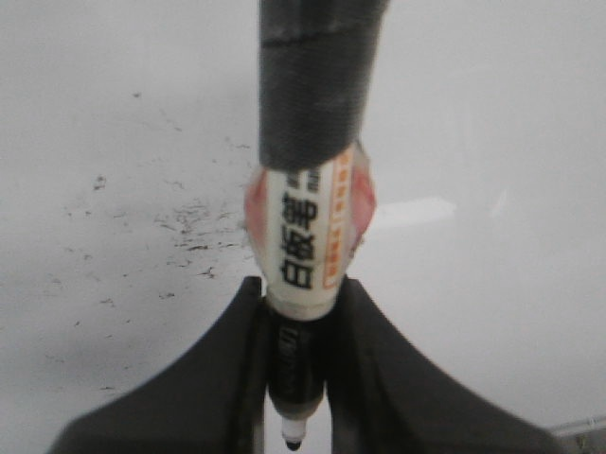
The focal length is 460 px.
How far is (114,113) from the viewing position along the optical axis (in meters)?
0.17

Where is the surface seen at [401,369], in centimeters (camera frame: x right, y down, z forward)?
(1.6, 2.7, 7.8)

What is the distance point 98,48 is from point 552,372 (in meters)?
0.32

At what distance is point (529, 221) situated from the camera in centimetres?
22.2

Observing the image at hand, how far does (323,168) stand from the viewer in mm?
83

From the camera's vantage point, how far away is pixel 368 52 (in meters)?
0.07

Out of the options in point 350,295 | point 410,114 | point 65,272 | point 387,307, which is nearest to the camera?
point 350,295

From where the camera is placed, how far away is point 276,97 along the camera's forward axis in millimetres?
79

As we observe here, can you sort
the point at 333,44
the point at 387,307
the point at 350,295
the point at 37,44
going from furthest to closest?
1. the point at 387,307
2. the point at 37,44
3. the point at 350,295
4. the point at 333,44

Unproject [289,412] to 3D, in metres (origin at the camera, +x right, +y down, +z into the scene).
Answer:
(-0.004, 0.052, 0.118)

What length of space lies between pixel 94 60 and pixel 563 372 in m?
0.33

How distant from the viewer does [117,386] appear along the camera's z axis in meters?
0.26

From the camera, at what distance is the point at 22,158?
178 millimetres

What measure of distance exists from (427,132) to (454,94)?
1.8 centimetres

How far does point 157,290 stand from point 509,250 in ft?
0.57

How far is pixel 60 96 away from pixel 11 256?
81mm

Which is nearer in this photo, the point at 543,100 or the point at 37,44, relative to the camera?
the point at 37,44

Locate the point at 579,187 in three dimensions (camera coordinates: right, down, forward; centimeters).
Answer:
(12.5, -0.8, 21.3)

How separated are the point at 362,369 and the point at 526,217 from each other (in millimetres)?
170

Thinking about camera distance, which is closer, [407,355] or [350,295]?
[407,355]

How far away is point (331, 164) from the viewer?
8.3 cm

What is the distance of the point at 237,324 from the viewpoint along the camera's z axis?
0.302ft

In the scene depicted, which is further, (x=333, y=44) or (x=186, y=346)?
(x=186, y=346)
